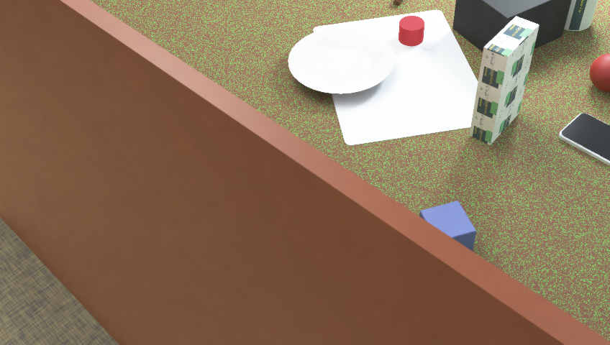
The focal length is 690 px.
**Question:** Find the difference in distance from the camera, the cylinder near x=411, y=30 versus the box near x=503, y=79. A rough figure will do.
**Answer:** 10 inches

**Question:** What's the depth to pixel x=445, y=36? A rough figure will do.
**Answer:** 49 inches

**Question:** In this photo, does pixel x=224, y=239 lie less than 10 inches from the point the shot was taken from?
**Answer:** no

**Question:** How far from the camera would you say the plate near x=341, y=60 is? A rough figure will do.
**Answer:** 48 inches

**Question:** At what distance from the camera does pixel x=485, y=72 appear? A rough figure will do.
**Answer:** 38 inches

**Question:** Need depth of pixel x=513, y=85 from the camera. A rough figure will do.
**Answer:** 40 inches

